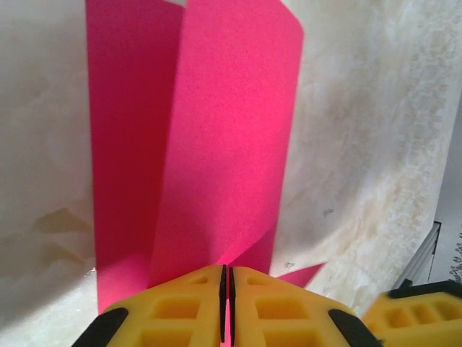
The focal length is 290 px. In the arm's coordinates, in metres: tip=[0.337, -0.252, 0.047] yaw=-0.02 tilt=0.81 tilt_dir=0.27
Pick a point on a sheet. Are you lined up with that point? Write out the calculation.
Sheet: pixel (224, 130)
Spot straight below the gripper: (173, 246)
Offset right in the image: about 0.027 m
Offset up in the image: about 0.045 m
Image right, in the arm's axes = (cos(yaw), sin(yaw)) = (cos(-0.02), sin(-0.02)) = (1.000, -0.020)
Image up, in the arm's axes = (-sin(yaw), cos(yaw)) = (0.020, 1.000)
Move = offset right * image right + offset up * image up = 0.027 * (1.000, -0.020) + 0.045 * (0.020, 1.000) = (0.028, 0.044) m
Goal = tip + move = (0.337, -0.252) + (0.028, 0.044) = (0.365, -0.208) m
Distance to move = sqrt(0.028^2 + 0.044^2) = 0.052 m
Lined up (within 0.02 m)? 0.052 >= 0.02, so no
